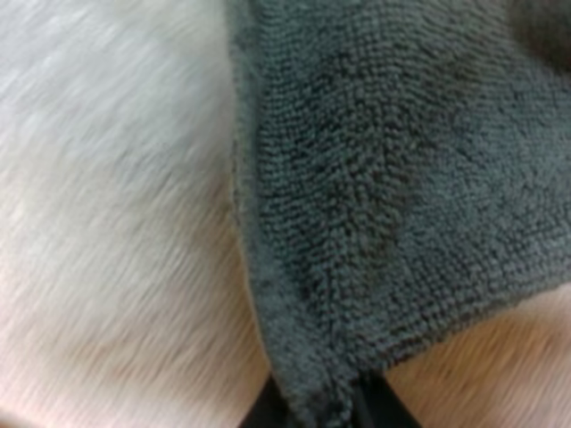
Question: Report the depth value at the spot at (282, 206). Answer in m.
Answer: The camera is separated from the spot at (282, 206) by 0.137 metres.

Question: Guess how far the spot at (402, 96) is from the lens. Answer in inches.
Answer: From where the picture was taken, the spot at (402, 96) is about 5.6 inches away.

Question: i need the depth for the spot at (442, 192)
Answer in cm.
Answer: Looking through the camera, the spot at (442, 192) is about 14.0 centimetres away.

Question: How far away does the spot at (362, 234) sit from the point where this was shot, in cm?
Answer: In this image, the depth of the spot at (362, 234) is roughly 13.0 centimetres.

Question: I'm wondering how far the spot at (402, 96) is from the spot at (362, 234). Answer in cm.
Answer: The direct distance between the spot at (362, 234) and the spot at (402, 96) works out to 3.9 centimetres.

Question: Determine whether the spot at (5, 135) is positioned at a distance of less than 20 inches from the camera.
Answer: Yes

